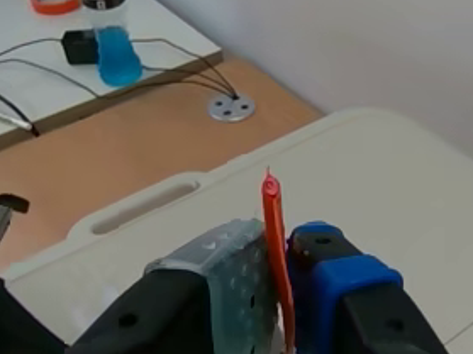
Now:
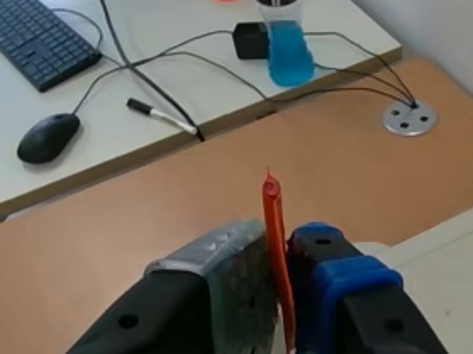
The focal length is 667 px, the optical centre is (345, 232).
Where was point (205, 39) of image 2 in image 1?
[34, 46]
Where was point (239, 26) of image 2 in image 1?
[68, 33]
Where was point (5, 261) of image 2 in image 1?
out of view
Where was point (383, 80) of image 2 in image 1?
[207, 77]
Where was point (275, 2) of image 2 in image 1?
[100, 5]
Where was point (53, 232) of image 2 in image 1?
out of view
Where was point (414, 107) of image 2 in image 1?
[235, 98]
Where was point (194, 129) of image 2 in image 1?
[28, 125]
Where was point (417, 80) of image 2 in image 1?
[237, 77]
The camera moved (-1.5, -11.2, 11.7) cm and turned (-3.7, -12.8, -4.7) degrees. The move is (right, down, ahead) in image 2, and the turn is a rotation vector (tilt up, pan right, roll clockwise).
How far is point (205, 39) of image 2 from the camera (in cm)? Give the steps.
Same point in image 1: (34, 46)
Lens distortion: small
With the camera's turn undone = (34, 46) rotated by (3.7, 12.8, 4.7) degrees = (213, -4)
Shift in y = -4 - 39 = -43 px
Pixels from centre = -4 - 232 = -236 px
Depth = (focal length * move down - pixels from centre * move ahead) / shift = (667 * (-11.2) - (-236) * 11.7) / (-43) = (-7470.4 - (-2761.2)) / (-43) = -4709.2 / (-43) = 109.5 cm
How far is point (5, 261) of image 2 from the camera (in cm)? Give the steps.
Same point in image 1: out of view, so can't triangulate
Depth ≈ 82.2 cm
